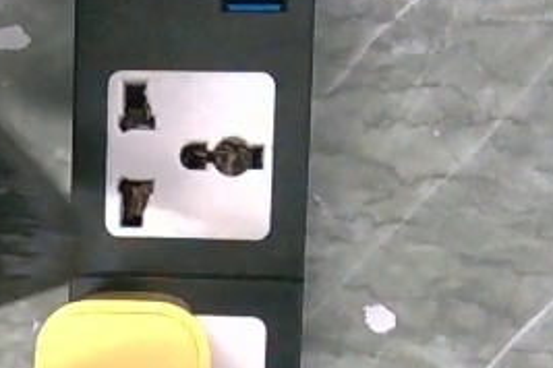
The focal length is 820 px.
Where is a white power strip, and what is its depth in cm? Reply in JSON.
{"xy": [191, 135], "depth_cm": 16.5}
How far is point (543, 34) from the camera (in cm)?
18.6
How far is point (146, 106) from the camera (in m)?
0.165
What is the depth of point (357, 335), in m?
0.196
